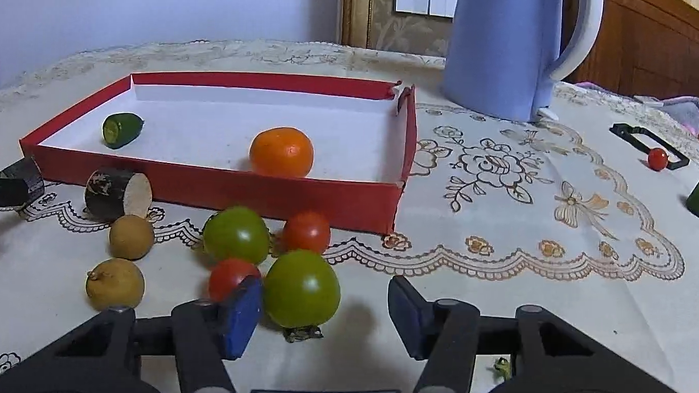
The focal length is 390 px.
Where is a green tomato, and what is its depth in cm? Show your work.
Position in the image: (302, 291)
Opposite edges: (297, 250), (304, 326)
Apparent size = √((304 - 297)² + (326 - 250)²) = 76 px
Actual size ≈ 3.3 cm
Depth = focal length × actual size / apparent size = 390 × 3.3 / 76 = 16.9 cm
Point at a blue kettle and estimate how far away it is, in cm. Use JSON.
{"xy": [504, 57], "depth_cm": 37.8}
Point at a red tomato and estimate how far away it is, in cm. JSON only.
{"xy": [231, 270], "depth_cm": 17.0}
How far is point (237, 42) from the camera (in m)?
0.678
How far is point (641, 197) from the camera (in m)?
0.274
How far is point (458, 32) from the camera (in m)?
0.416
